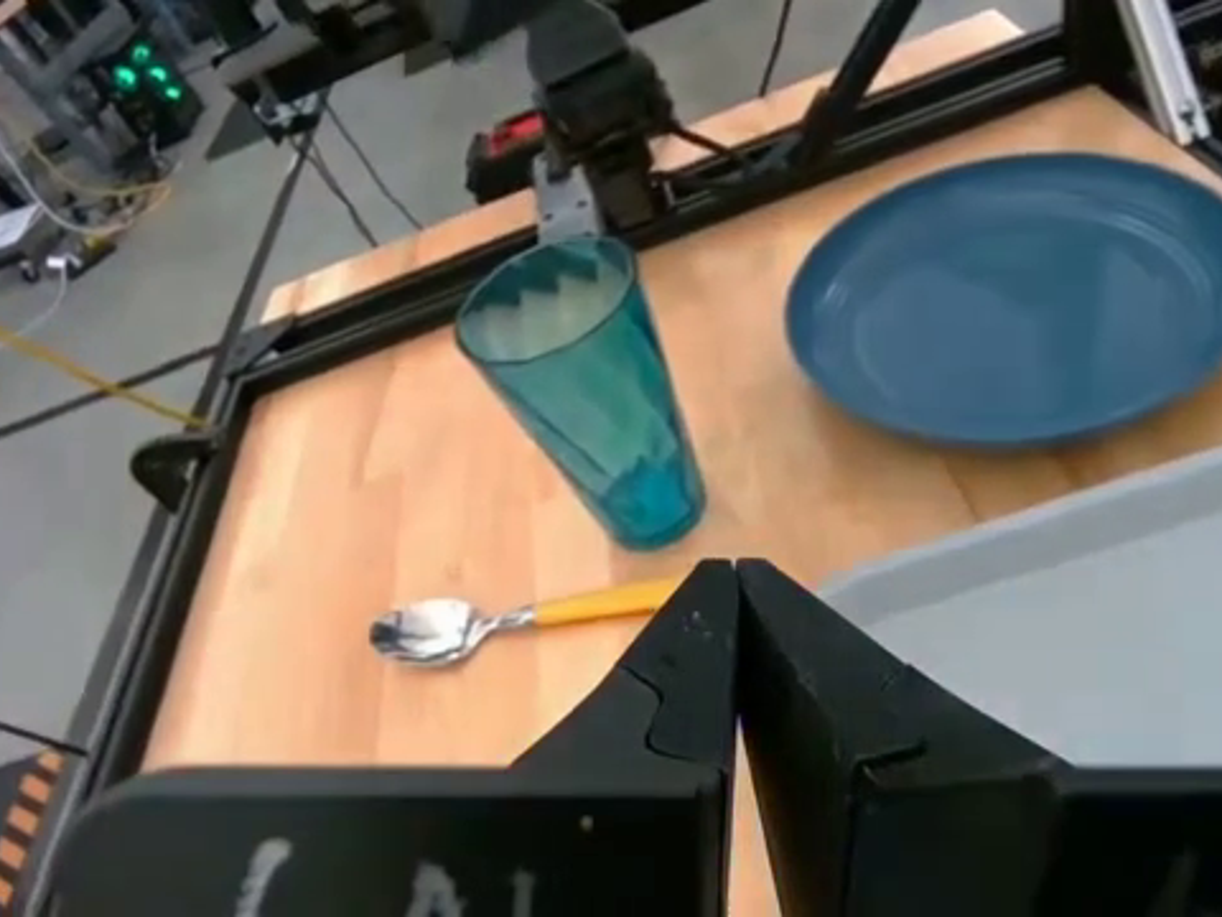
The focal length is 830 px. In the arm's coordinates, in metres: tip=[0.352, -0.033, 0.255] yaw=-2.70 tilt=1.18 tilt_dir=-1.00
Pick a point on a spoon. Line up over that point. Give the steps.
Spoon: at (431, 632)
Spot straight below the gripper: below the image
Error right in the image ≈ -0.222 m
Error up in the image ≈ 0.200 m
Image right, in the arm's axes = (cos(yaw), sin(yaw)) = (cos(-2.70), sin(-2.70)) = (-0.904, -0.427)
Image up, in the arm's axes = (-sin(yaw), cos(yaw)) = (0.427, -0.904)
Move = error right × image right + error up × image up = -0.222 × (-0.904, -0.427) + 0.200 × (0.427, -0.904) = (0.286, -0.086) m
Target = tip + move = (0.352, -0.033) + (0.286, -0.086) = (0.638, -0.119) m
Distance to move = √(0.286² + (-0.086)²) = 0.299 m
Lined up before the move (within 0.02 m)? 0.299 ≥ 0.02, so no
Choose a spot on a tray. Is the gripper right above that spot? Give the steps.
Tray: at (1205, 620)
Spot straight below the gripper: below the image
Error right in the image ≈ 0.145 m
Error up in the image ≈ 0.135 m
Image right, in the arm's axes = (cos(yaw), sin(yaw)) = (cos(-2.70), sin(-2.70)) = (-0.904, -0.427)
Image up, in the arm's axes = (-sin(yaw), cos(yaw)) = (0.427, -0.904)
Move = error right × image right + error up × image up = 0.145 × (-0.904, -0.427) + 0.135 × (0.427, -0.904) = (-0.073, -0.184) m
Target = tip + move = (0.352, -0.033) + (-0.073, -0.184) = (0.279, -0.217) m
Distance to move = √((-0.073)² + (-0.184)²) = 0.198 m
Lined up (within 0.02 m)? 0.198 ≥ 0.02, so no
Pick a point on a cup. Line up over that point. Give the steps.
Cup: at (612, 436)
Spot straight below the gripper: below the image
Error right in the image ≈ -0.085 m
Error up in the image ≈ 0.224 m
Image right, in the arm's axes = (cos(yaw), sin(yaw)) = (cos(-2.70), sin(-2.70)) = (-0.904, -0.427)
Image up, in the arm's axes = (-sin(yaw), cos(yaw)) = (0.427, -0.904)
Move = error right × image right + error up × image up = -0.085 × (-0.904, -0.427) + 0.224 × (0.427, -0.904) = (0.172, -0.166) m
Target = tip + move = (0.352, -0.033) + (0.172, -0.166) = (0.524, -0.199) m
Distance to move = √(0.172² + (-0.166)²) = 0.239 m
Lined up before the move (within 0.02 m)? 0.239 ≥ 0.02, so no
